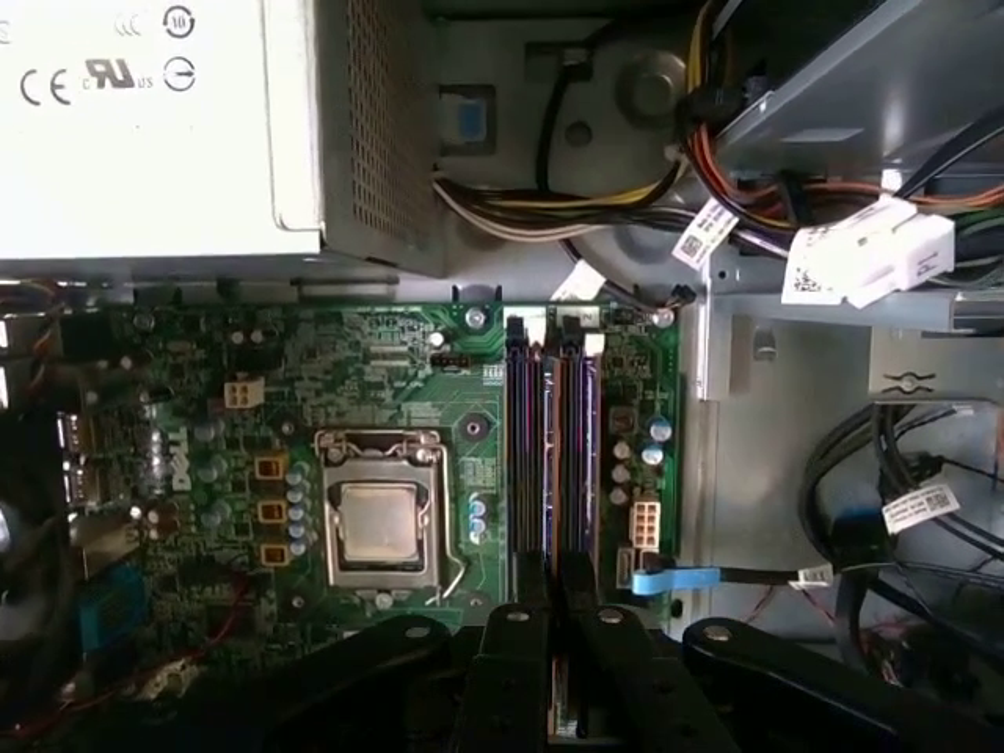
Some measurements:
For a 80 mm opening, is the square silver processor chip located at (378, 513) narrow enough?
yes
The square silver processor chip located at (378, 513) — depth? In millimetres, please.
248 mm
